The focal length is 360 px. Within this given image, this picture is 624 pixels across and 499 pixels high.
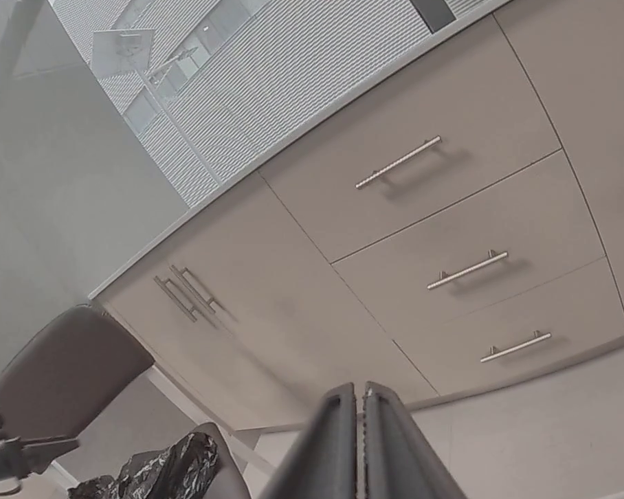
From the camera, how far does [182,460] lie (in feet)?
1.843

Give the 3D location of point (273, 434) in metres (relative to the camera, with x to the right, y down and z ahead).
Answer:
(-0.152, 0.694, 1.286)

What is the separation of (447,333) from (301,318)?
0.314 m

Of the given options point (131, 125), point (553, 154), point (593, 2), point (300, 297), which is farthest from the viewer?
point (131, 125)

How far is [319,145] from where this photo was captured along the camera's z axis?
1.806 feet

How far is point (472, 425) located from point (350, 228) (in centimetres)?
60.9

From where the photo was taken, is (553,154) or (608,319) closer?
(553,154)

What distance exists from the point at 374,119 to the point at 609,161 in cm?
36.6

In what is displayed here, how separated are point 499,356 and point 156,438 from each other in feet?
3.426

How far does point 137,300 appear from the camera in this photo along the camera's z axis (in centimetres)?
98.3

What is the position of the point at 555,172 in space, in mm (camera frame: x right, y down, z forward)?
(361, -106, 446)

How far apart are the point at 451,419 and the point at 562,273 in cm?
52.1

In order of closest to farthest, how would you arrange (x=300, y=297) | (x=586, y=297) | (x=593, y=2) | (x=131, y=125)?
(x=593, y=2) < (x=586, y=297) < (x=300, y=297) < (x=131, y=125)

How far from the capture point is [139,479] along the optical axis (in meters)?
0.566

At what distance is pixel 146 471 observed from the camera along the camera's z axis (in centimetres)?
57.8

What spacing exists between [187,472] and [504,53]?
0.806 m

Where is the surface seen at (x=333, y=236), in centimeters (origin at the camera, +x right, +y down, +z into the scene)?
(3.8, -2.4, 63.9)

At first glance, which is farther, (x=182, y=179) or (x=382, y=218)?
(x=182, y=179)

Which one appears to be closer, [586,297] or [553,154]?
[553,154]

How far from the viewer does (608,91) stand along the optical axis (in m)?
0.354

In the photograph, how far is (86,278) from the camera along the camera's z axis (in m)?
1.089

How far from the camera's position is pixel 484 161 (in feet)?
1.561

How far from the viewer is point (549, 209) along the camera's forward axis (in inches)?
18.89
